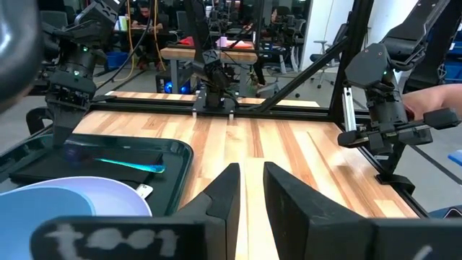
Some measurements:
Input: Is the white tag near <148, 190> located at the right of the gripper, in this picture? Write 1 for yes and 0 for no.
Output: 0
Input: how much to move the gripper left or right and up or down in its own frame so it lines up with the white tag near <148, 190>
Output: 14.9 cm left / 16.4 cm down
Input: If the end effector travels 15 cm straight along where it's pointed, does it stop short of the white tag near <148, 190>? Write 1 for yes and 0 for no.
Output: 1
